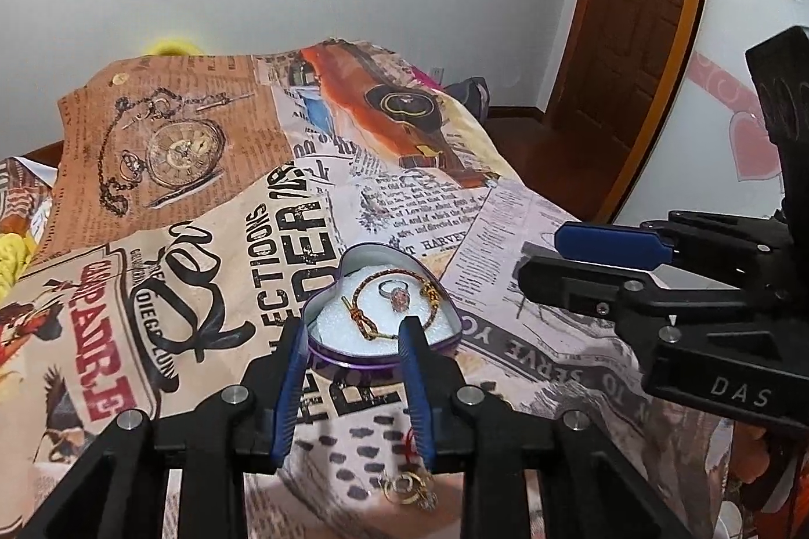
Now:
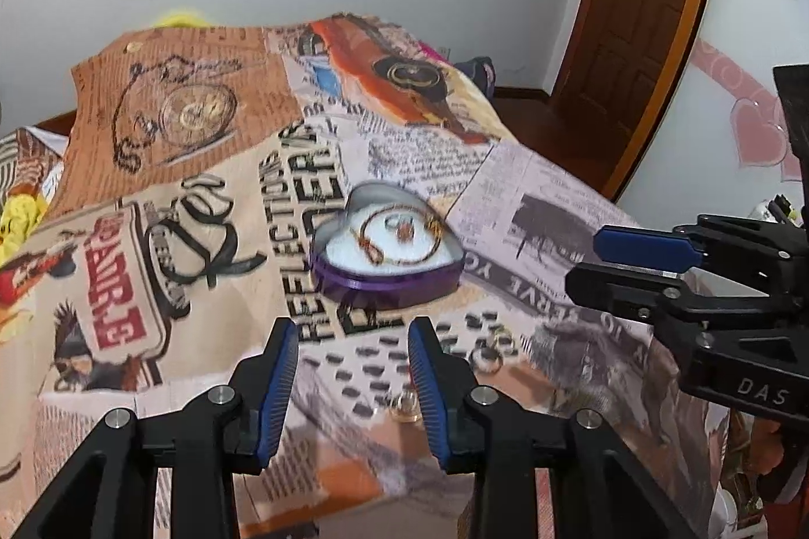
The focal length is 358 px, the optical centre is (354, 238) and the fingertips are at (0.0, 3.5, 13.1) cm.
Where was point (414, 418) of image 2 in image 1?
[409, 499]
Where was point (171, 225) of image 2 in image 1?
[157, 286]
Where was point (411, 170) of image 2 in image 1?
[406, 222]
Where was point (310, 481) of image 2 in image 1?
out of view
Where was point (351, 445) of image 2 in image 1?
[347, 528]
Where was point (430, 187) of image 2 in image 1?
[426, 241]
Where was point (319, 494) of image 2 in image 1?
out of view
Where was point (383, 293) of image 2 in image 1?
[377, 370]
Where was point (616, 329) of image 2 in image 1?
[618, 390]
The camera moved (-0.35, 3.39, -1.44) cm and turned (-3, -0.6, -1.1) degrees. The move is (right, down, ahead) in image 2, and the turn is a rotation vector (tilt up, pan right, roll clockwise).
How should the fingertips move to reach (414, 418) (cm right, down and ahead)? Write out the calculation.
Match in image 1: (409, 499)
Lens distortion: too large to triangulate
Depth ≈ 16.7 cm
Right of the camera ≈ 3.1 cm
Down from the camera ≈ 9.4 cm
Offset = (right, down, depth) - fingertips = (3.1, 9.4, 16.7) - (0.0, 3.5, 13.1) = (3.1, 5.9, 3.6) cm
Would closing now pinch that exact spot? no
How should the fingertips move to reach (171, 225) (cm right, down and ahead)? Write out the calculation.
Match in image 1: (157, 286)
Lens distortion: too large to triangulate
Depth ≈ 27.4 cm
Right of the camera ≈ -15.5 cm
Down from the camera ≈ -1.0 cm
Offset = (right, down, depth) - fingertips = (-15.5, -1.0, 27.4) - (0.0, 3.5, 13.1) = (-15.5, -4.5, 14.3) cm
Would closing now pinch that exact spot? no
